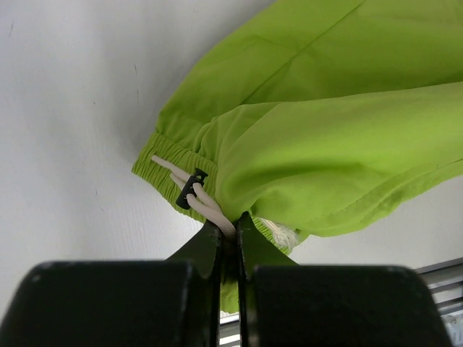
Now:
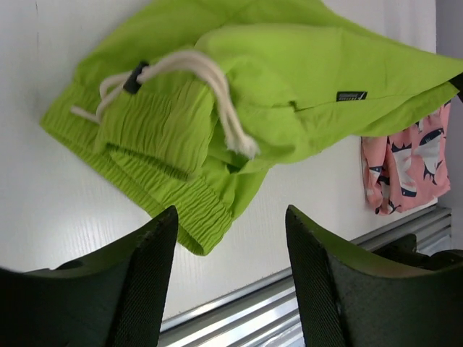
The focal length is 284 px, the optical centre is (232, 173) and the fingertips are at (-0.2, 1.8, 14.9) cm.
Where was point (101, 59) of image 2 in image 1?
[178, 109]
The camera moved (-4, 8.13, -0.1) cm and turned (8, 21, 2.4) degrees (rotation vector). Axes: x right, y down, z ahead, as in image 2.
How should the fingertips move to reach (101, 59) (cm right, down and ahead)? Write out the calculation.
Match in image 1: (178, 109)
Lens distortion: small
With the camera's turn undone = (178, 109) rotated by (-8, -21, -2.4) degrees = (57, 148)
Shift in y = 148 − 59 = 89 px
Pixels from centre = 148 − 173 = -25 px
Depth = (focal length × move down − pixels from centre × move ahead) / shift = (284 × 8.13 − (-25) × (-0.1)) / 89 = (2308.92 − 2.5) / 89 = 2306.42 / 89 = 25.9 cm
Right of the camera = (x − centre x) × depth / focal length = (101 − 232) × 25.9 / 284 = -11.9 cm
Down from the camera = (y − centre y) × depth / focal length = (59 − 173) × 25.9 / 284 = -10.4 cm
From the fingertips = (right, down, depth) − fingertips = (-11.9, -10.4, 25.9) − (-0.2, 1.8, 14.9) = (-11.7, -12.2, 11.0) cm
Between the fingers? no
